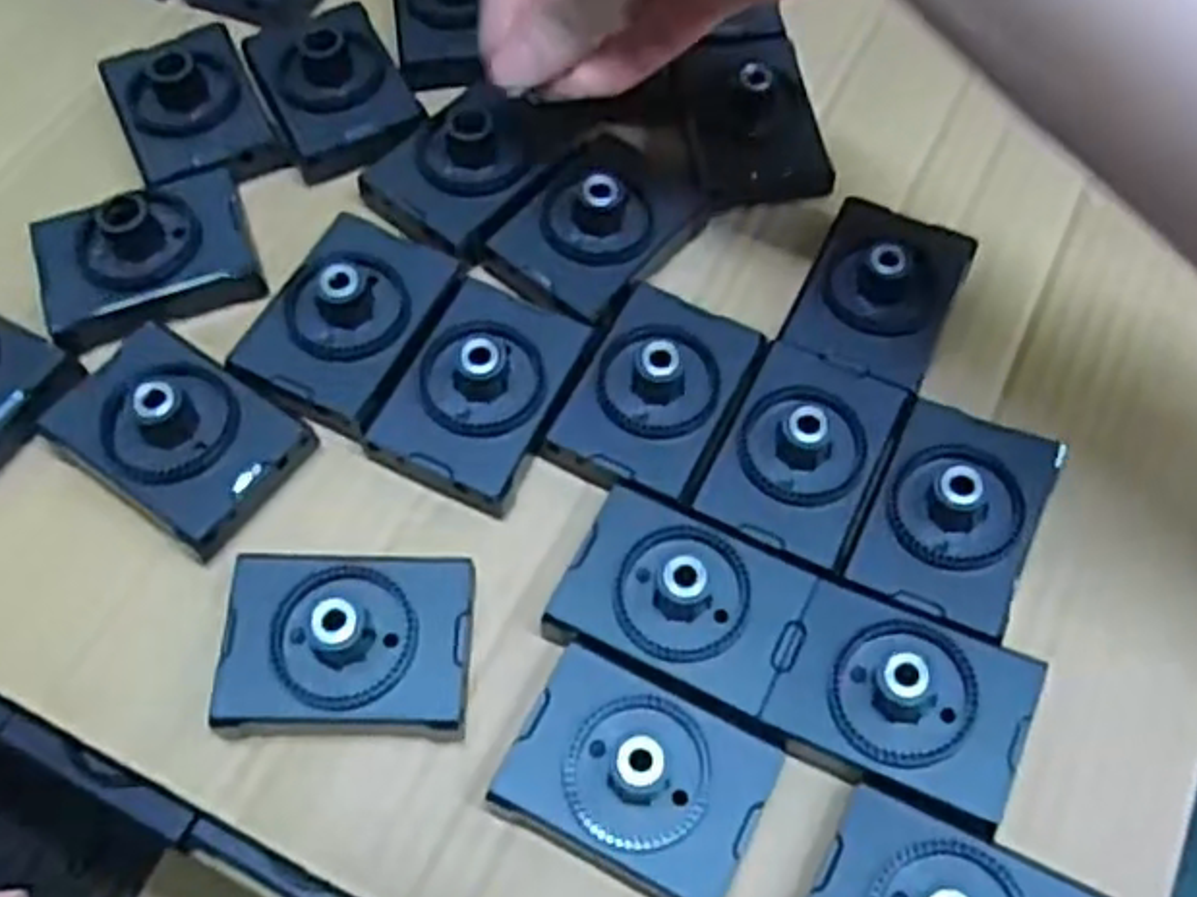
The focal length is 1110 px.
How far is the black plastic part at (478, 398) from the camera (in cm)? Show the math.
Opposite edges: (526, 302), (429, 486)
True span ≈ 5.6 cm
Apparent span = sqrt((526 - 429)^2 + (486 - 302)^2) = 208 px
Depth = focal length * true span / apparent span = 1110 * 5.6 / 208 = 29.9 cm
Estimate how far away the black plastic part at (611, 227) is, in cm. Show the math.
Opposite edges: (521, 294), (677, 138)
True span ≈ 6.4 cm
Apparent span = sqrt((677 - 521)^2 + (294 - 138)^2) = 221 px
Depth = focal length * true span / apparent span = 1110 * 6.4 / 221 = 32.1 cm
